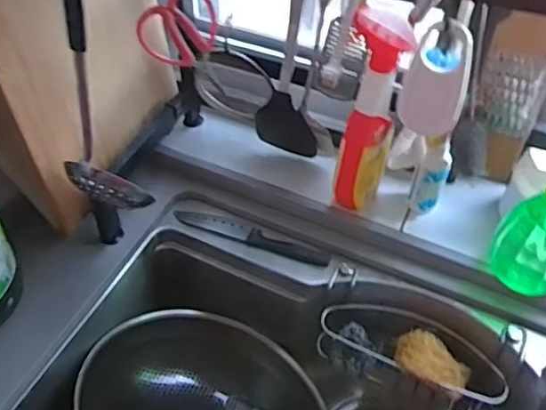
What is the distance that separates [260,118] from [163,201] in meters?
0.19

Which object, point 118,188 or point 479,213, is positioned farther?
point 479,213

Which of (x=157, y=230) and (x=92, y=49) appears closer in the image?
(x=92, y=49)

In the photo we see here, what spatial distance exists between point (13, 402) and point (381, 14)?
2.003 ft

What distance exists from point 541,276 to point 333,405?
0.38 metres

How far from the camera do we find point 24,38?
24.41 inches

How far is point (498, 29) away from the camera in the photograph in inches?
24.84

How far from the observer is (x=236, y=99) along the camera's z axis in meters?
0.88

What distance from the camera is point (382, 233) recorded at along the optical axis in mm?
816

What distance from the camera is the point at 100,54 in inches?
29.13

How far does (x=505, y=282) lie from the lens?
737 mm

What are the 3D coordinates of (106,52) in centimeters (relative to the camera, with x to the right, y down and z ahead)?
(-22.2, -20.2, 75.0)

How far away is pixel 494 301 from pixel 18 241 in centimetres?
64.8

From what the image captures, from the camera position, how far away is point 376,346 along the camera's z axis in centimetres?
84.3

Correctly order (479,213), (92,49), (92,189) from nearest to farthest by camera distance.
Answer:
(92,189) < (92,49) < (479,213)

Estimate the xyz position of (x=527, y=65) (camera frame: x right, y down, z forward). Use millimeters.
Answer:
(270, -150, 639)

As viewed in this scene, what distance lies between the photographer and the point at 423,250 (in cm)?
80.5

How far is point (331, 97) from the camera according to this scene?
0.77 m

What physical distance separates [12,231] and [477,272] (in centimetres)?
63.5

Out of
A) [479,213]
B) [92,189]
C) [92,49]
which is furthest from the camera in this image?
[479,213]

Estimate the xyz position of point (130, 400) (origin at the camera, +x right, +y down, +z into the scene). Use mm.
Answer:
(-199, 269, 822)

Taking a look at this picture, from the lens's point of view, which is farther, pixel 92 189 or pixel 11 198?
pixel 11 198

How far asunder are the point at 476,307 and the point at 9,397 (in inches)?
22.70
